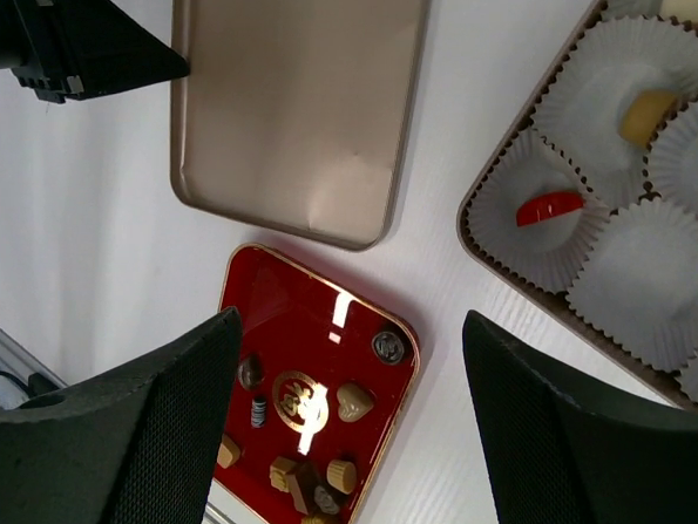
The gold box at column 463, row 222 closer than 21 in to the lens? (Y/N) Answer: Y
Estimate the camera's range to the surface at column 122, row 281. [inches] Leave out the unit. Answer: 18.0
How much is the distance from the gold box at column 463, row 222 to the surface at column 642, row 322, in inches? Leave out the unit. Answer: 4.3
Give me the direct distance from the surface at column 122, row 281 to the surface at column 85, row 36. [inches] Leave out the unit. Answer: 9.7
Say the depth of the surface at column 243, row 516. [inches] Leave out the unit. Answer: 17.6
